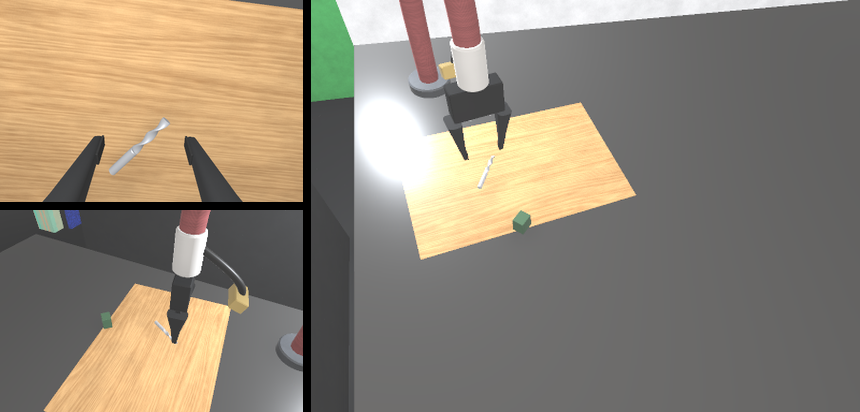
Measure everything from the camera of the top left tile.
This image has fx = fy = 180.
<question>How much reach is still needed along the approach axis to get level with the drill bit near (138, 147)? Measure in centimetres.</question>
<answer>Approximately 2.0 cm</answer>
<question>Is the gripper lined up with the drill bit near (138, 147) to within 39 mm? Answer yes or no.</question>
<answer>Yes</answer>
